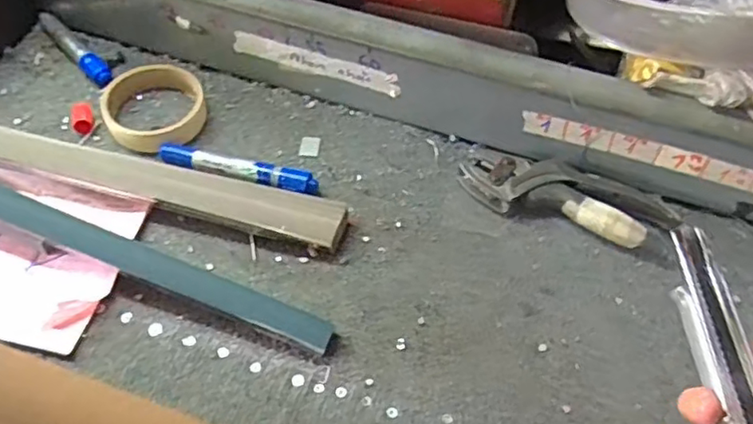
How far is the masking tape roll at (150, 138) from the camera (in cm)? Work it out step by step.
Opposite edges: (99, 109), (207, 109)
Real size parallel to the image plane ≈ 9.4 cm
Size in pixels = 207 − 99 = 108 px
Focal length ≈ 630 px
Distance from the camera = focal length × real size ÷ size in pixels = 630 × 9.4 ÷ 108 = 54.8 cm
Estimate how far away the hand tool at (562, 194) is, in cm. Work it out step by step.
Opposite edges: (459, 164), (682, 224)
Real size parallel to the image plane ≈ 19.1 cm
Size in pixels = √((682 − 459)² + (224 − 164)²) = 231 px
Distance from the camera = focal length × real size ÷ size in pixels = 630 × 19.1 ÷ 231 = 52.1 cm
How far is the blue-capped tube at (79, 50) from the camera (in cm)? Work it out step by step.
Opposite edges: (40, 13), (109, 82)
Real size parallel to the image plane ≈ 9.3 cm
Size in pixels = √((109 − 40)² + (82 − 13)²) = 98 px
Distance from the camera = focal length × real size ÷ size in pixels = 630 × 9.3 ÷ 98 = 59.8 cm
